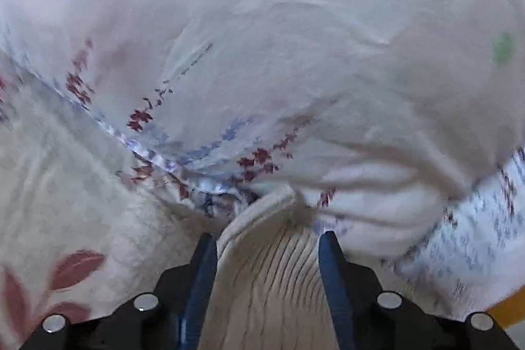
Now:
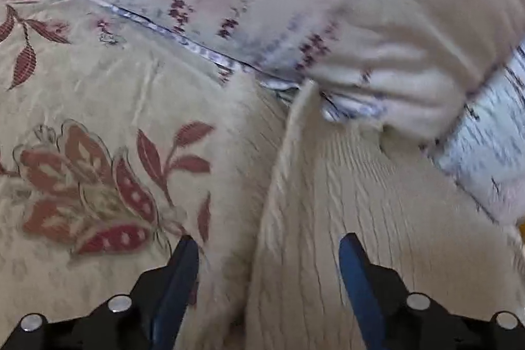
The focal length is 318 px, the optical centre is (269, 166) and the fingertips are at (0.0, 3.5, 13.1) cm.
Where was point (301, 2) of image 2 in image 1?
[245, 103]
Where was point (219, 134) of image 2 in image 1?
[110, 269]
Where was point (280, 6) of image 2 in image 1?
[212, 105]
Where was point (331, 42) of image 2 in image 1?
[283, 159]
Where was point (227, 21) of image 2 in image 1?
[138, 113]
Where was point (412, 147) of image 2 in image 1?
[372, 260]
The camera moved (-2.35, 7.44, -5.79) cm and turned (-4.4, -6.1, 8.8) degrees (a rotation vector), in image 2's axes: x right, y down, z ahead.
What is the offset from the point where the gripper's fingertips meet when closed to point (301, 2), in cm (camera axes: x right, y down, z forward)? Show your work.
Match in image 1: (245, 103)
Lens distortion: too large to triangulate
Depth ≈ 19.6 cm
Right of the camera ≈ 2.2 cm
Down from the camera ≈ -11.2 cm
Offset = (right, down, depth) − fingertips = (2.2, -11.2, 19.6) − (0.0, 3.5, 13.1) = (2.2, -14.7, 6.5) cm
If I closed now, would that point be between the fingertips? no
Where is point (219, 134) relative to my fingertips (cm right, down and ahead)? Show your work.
Match in image 1: (110, 269)
Lens distortion: too large to triangulate
Depth ≈ 19.5 cm
Right of the camera = (x − centre x) × depth / focal length = (219 − 269) × 19.5 / 318 = -3.1 cm
Down from the camera = (y − centre y) × depth / focal length = (134 − 166) × 19.5 / 318 = -2.0 cm
Offset = (right, down, depth) − fingertips = (-3.1, -2.0, 19.5) − (0.0, 3.5, 13.1) = (-3.1, -5.5, 6.4) cm
If I closed now, would that point be between the fingertips? no
